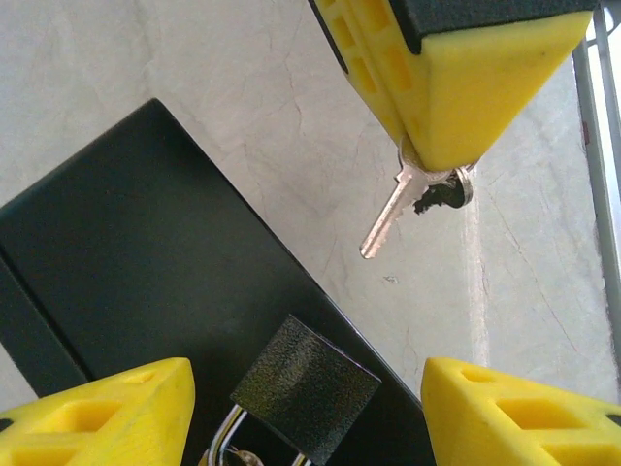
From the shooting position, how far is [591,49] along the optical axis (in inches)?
12.53

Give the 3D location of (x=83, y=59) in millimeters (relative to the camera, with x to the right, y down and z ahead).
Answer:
(-193, -152, 329)

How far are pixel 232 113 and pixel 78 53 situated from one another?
15.0 cm

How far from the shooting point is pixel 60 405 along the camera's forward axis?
6.8cm

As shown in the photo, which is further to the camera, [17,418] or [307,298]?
[307,298]

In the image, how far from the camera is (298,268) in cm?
12.0

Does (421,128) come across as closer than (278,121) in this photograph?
Yes

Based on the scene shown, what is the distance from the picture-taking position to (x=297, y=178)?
1.009 feet

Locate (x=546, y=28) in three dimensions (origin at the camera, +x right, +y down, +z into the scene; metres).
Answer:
(0.045, -0.038, 0.069)

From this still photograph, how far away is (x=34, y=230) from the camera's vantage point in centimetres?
12.2

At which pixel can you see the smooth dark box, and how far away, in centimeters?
(137, 252), 12.1 centimeters

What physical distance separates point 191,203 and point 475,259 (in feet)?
0.796

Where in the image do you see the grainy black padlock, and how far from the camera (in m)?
(309, 400), 0.102 m

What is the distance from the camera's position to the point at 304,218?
0.990 ft

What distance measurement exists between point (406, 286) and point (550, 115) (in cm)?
19.1

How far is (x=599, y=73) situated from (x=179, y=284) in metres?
0.375

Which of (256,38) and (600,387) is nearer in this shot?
(600,387)

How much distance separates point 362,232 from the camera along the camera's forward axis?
11.79 inches

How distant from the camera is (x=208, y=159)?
0.127 meters
